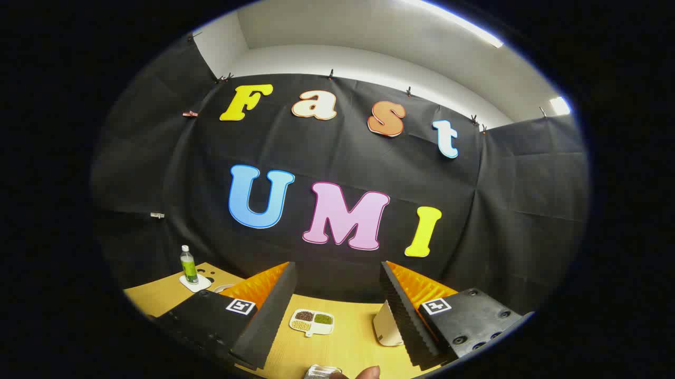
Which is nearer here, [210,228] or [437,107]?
[210,228]

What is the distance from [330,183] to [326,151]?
0.17m

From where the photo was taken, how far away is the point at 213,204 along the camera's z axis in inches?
27.87

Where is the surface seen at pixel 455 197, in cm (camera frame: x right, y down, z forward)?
(62.0, 0.4, 79.3)

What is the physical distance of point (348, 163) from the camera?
754mm

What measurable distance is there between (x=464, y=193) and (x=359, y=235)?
2.130 feet

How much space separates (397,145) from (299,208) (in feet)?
1.87

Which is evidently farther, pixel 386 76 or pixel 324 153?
pixel 386 76

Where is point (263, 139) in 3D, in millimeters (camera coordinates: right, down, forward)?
(-372, -313, 731)

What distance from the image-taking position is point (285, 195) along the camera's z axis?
28.88 inches

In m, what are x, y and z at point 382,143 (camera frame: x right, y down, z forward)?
(0.195, -0.286, 0.768)

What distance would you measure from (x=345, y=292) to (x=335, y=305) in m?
0.11

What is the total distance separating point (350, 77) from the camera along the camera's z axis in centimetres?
79.1

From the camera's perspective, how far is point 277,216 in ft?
2.39

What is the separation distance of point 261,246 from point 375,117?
35.72 inches

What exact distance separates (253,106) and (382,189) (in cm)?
84.7

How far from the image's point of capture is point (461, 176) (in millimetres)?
797

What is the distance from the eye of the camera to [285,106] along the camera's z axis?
741 millimetres

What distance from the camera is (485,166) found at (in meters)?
0.78

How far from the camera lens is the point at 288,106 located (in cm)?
74.2
